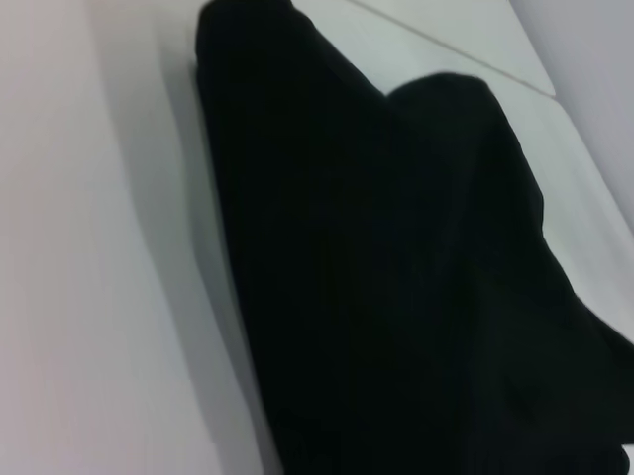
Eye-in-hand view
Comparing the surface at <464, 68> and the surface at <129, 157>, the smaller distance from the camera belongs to the surface at <129, 157>.
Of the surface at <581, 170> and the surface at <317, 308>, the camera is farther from the surface at <581, 170>.
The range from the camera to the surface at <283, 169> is 9.0 in.
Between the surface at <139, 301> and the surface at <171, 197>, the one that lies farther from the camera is the surface at <171, 197>.
